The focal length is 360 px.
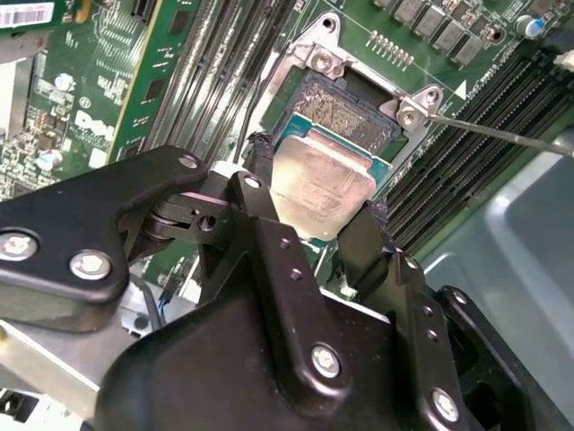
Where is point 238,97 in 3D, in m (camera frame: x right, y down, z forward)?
(-0.022, -0.053, 0.163)

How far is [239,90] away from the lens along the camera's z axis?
0.161 metres

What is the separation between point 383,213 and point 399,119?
1.77 inches

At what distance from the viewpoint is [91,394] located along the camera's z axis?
5.5 cm

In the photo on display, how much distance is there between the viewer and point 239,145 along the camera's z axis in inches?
6.95

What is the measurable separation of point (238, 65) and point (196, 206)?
0.083 metres

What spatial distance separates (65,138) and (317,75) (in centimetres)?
13.2

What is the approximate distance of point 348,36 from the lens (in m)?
0.147

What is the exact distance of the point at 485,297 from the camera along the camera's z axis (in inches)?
6.46

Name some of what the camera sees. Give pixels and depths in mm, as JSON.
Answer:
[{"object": "cpu", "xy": [324, 174], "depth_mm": 141}, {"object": "thin bright locking lever", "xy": [503, 135], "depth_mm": 117}]

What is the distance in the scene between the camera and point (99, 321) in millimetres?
61

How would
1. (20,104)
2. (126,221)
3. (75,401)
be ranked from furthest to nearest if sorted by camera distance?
(20,104)
(126,221)
(75,401)

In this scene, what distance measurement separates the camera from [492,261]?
0.557 ft

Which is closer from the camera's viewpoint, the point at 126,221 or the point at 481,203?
the point at 126,221

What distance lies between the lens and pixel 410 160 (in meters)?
0.176

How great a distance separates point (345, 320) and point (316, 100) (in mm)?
108

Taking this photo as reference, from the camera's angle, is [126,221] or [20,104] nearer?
[126,221]

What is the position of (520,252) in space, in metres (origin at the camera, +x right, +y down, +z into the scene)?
(0.107, 0.018, 0.160)
